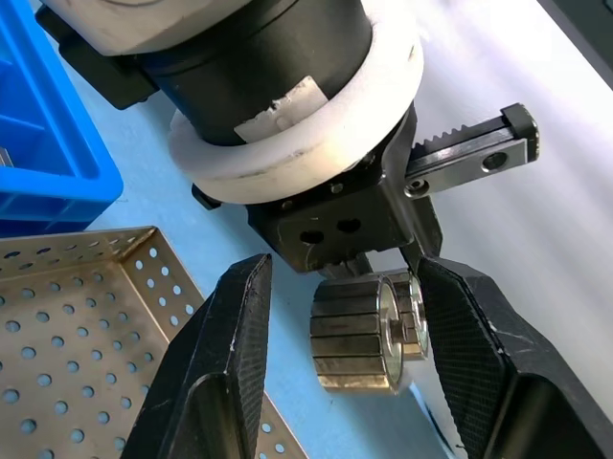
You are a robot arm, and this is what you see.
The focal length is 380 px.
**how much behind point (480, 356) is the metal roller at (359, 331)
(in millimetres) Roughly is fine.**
53

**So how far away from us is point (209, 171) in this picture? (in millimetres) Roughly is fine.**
91

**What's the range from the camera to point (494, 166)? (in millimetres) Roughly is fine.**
112

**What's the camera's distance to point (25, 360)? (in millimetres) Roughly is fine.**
177

